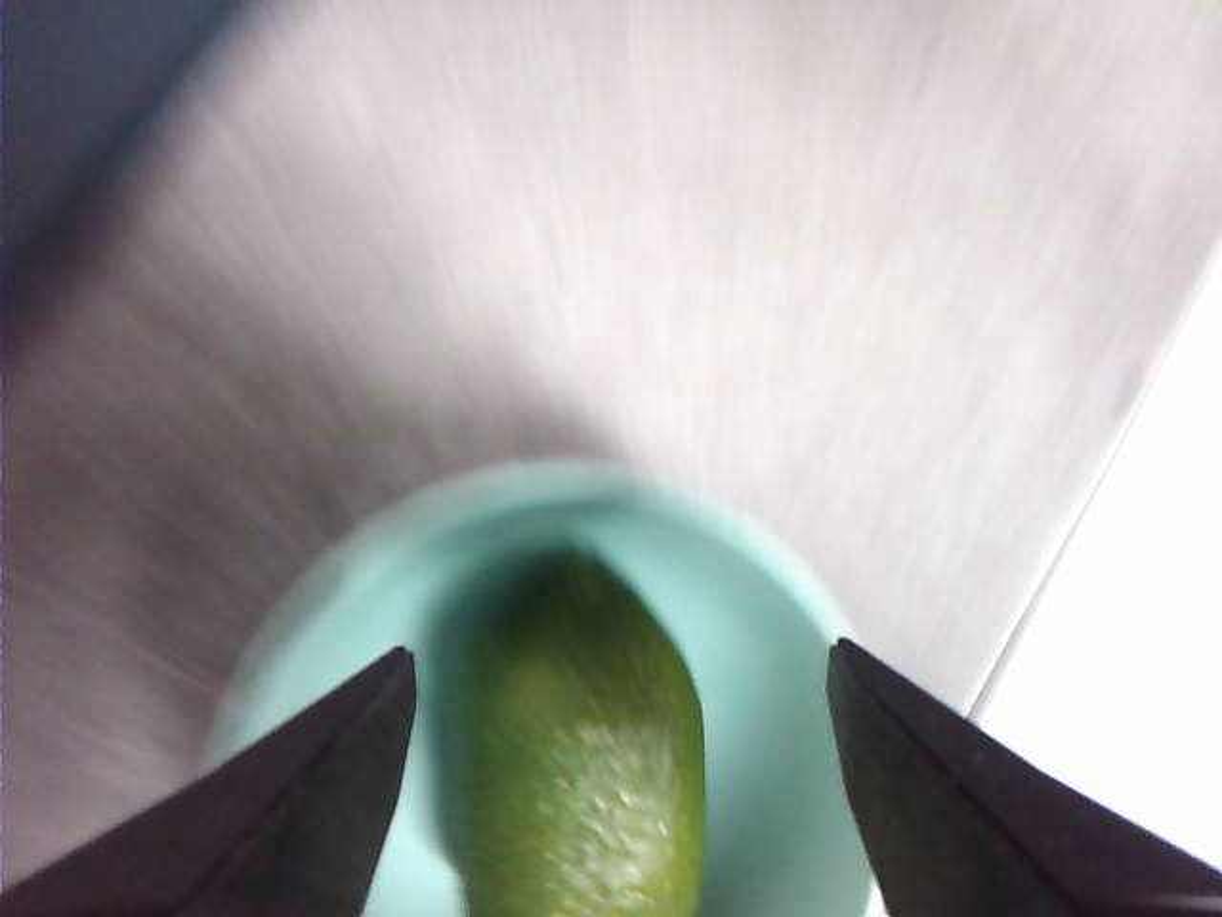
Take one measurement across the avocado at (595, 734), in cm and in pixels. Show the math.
Physical size: about 5.0 cm
Opposite edges: (451, 734), (703, 734)
Size in the image = 703 - 451 = 252 px
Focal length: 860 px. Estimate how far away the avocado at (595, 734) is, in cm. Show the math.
Depth = focal length * physical size / size in the image = 860 * 5.0 / 252 = 17.1 cm
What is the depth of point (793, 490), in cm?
22.9
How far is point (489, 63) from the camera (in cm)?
22.0
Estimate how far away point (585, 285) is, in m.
0.222
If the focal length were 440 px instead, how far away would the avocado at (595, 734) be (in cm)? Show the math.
Depth = focal length * physical size / size in the image = 440 * 5.0 / 252 = 8.7 cm
